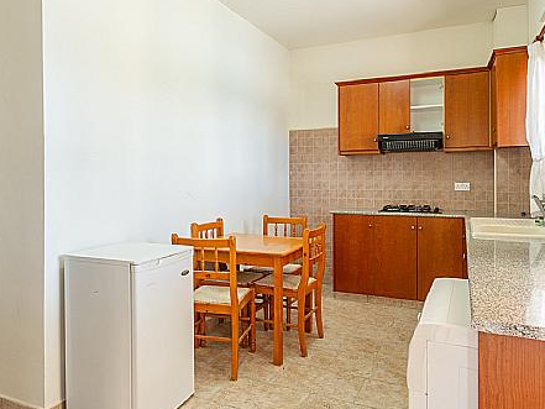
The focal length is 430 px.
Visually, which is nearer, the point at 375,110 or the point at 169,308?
the point at 169,308

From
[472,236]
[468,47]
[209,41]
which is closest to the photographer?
[472,236]

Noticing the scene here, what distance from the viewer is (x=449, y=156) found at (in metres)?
4.72

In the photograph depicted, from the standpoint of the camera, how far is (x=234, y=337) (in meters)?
2.79

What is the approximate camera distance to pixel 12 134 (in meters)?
2.34

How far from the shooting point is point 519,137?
3855mm

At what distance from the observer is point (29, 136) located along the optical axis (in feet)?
7.52

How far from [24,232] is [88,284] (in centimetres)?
47

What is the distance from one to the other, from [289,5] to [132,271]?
304 centimetres

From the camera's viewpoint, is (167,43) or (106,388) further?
(167,43)

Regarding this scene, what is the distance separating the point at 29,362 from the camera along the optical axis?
232cm

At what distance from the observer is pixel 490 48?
452cm

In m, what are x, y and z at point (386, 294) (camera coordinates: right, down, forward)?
(1.17, 0.93, 4.49)

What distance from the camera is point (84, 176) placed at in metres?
2.51

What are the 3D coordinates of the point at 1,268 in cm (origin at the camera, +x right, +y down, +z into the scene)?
(-150, 36, 240)

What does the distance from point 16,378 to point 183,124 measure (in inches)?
80.9

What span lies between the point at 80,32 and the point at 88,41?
7 cm

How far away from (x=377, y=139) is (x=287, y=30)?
156 cm

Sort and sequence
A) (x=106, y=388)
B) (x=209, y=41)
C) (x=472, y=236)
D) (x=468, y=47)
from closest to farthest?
(x=106, y=388) < (x=472, y=236) < (x=209, y=41) < (x=468, y=47)

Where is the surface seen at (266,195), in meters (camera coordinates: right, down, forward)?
(-0.07, -0.10, 4.86)

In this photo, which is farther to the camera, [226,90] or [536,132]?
[226,90]

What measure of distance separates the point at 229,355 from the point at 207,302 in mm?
554

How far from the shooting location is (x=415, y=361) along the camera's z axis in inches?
48.6
